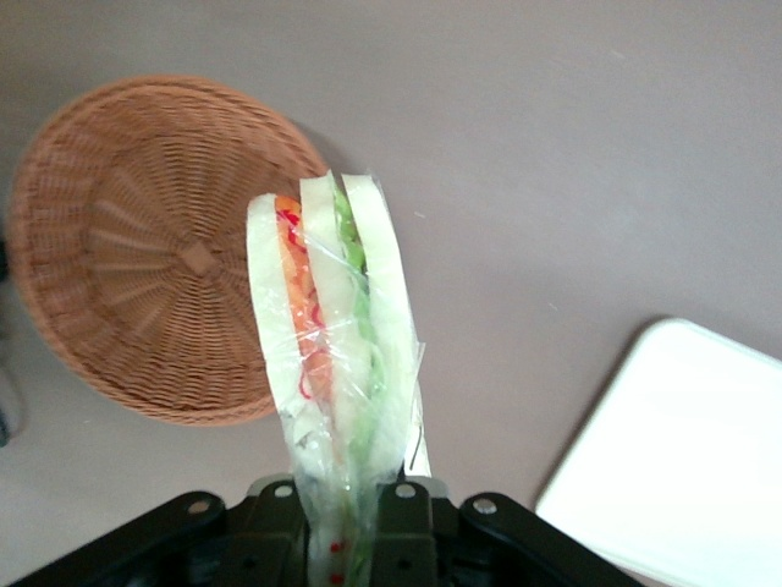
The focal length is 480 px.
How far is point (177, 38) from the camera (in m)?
0.390
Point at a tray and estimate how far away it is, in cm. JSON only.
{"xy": [683, 454], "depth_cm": 47.8}
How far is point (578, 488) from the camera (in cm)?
49.2
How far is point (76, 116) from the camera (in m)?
0.361
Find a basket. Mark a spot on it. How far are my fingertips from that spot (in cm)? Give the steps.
Where the fingertips would meet: at (359, 451), depth ≈ 16.3 cm
Basket: at (147, 294), depth ≈ 43.9 cm
Ahead = object depth - fingertip depth = 43.9 - 16.3 = 27.6 cm
Right of the fingertips ≈ -21.8 cm
Down from the fingertips ≈ -5.8 cm
Total distance = √(ahead² + right² + down²) = √(27.6² + (-21.8)² + (-5.8)²) = 35.6 cm
